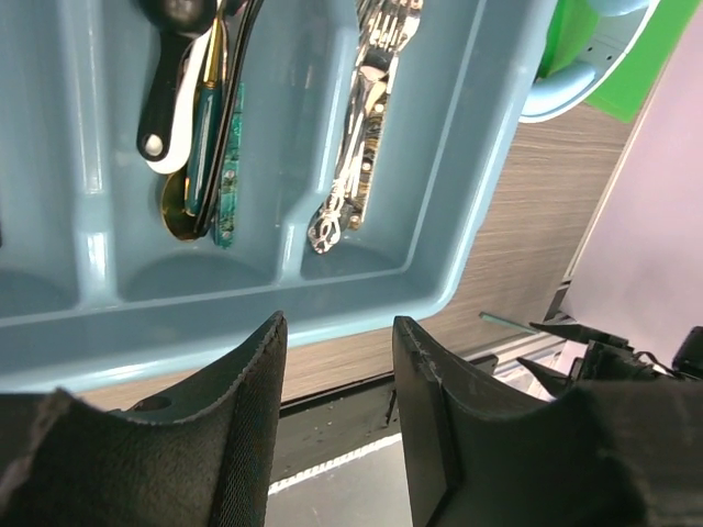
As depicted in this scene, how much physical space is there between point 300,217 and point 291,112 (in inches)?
2.61

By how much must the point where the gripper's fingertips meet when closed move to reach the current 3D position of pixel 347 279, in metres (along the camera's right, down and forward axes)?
(-0.001, -0.008, 0.190)

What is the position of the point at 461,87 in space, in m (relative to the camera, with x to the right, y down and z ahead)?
(0.077, -0.125, 0.301)

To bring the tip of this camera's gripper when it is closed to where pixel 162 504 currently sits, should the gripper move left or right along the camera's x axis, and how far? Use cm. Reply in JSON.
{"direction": "left", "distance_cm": 2.0}

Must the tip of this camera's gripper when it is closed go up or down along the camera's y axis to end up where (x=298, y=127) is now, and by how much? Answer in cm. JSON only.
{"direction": "up", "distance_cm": 10.0}

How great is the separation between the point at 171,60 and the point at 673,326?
735 mm

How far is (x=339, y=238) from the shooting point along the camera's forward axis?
37.4cm

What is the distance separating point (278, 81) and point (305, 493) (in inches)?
20.22

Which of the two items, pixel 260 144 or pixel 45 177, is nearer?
pixel 45 177

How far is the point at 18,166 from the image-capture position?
0.754 ft

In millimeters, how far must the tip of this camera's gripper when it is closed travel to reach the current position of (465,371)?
64

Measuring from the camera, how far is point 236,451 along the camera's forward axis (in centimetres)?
7.4

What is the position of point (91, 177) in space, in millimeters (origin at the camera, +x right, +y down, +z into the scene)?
(-119, -40, 195)

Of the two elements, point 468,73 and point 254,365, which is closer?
point 254,365

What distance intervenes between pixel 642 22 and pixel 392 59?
0.745ft

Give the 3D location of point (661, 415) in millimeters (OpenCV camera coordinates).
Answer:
(24, 12, 33)

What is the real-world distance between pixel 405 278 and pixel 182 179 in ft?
0.619

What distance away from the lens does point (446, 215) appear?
1.089ft

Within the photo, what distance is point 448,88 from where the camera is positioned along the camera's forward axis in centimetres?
30.8

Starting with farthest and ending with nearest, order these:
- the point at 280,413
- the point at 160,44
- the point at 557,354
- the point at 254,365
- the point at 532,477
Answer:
the point at 557,354 > the point at 280,413 > the point at 160,44 > the point at 254,365 > the point at 532,477

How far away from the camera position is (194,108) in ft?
0.832

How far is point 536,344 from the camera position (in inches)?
28.61

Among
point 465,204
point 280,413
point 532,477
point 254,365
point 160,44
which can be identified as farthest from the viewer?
point 280,413

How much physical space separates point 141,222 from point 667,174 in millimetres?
659

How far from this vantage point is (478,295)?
0.556m

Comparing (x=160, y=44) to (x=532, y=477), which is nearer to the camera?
(x=532, y=477)

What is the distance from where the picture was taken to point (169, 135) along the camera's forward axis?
0.815 ft
